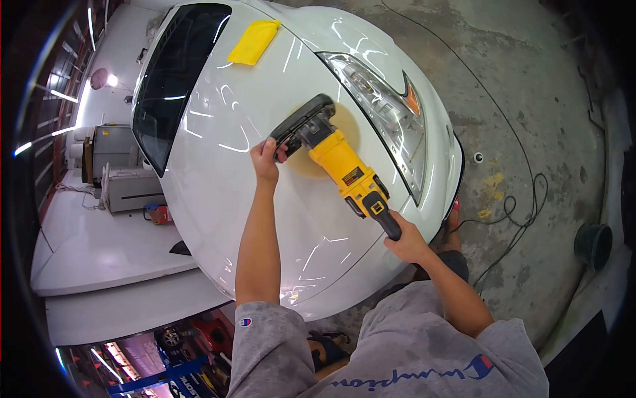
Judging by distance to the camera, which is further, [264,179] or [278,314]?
[264,179]

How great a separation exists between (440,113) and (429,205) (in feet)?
1.14

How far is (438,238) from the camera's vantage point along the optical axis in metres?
1.03

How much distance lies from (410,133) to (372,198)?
35.1 centimetres

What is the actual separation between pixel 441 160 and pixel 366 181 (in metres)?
0.40

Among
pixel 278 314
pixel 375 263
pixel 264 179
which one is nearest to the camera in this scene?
pixel 278 314

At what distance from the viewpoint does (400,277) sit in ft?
3.95

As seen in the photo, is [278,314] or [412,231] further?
[412,231]

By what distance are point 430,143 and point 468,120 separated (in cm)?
76.1

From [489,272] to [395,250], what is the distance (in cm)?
107.7

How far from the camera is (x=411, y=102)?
535 millimetres

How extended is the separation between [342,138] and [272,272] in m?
0.30

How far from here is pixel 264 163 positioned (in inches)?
14.98

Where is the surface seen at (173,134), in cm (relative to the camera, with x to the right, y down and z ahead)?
(-101.5, -41.4, 100.7)

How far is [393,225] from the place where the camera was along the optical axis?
434 mm

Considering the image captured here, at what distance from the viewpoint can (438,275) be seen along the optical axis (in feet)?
1.17

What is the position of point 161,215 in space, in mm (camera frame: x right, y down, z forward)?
(-2549, 269, 2350)

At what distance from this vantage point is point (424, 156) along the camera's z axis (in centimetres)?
61.3

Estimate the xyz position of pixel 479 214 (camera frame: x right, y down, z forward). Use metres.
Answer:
(0.955, 0.102, 1.012)

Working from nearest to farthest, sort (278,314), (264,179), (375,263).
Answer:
(278,314)
(264,179)
(375,263)

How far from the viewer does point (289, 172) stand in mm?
591

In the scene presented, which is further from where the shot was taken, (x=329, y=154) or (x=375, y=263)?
(x=375, y=263)

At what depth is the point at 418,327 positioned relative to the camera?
320 mm
